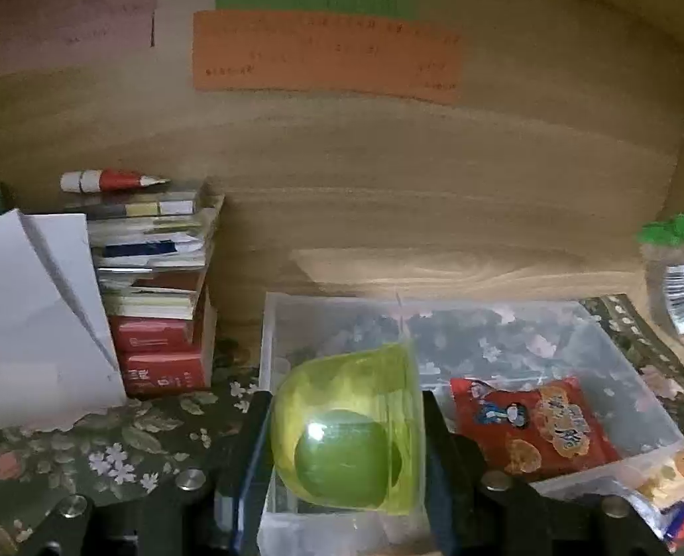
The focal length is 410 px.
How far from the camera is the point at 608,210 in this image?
0.38 metres

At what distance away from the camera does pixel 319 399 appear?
0.10 m

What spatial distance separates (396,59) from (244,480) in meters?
0.30

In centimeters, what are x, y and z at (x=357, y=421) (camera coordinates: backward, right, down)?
(-9.2, 0.4, 3.4)

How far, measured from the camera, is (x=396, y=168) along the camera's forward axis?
1.067ft

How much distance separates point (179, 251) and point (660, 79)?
0.49 meters

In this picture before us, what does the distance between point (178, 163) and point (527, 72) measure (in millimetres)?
298

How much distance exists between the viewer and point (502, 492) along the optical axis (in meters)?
0.07

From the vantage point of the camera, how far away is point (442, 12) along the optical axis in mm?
259

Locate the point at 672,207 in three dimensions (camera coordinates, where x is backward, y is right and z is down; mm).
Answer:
(-373, 403, -94)

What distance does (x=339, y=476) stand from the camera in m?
0.09

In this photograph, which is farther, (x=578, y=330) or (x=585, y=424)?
(x=578, y=330)

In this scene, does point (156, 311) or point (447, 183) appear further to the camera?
point (447, 183)

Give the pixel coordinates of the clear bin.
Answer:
(651, 422)

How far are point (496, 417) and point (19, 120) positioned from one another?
0.42 metres

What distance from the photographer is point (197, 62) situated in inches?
9.94

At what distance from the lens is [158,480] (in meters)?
0.20

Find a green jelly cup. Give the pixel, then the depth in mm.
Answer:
[349, 435], 91 mm

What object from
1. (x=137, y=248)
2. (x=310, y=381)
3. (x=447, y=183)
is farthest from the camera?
(x=447, y=183)
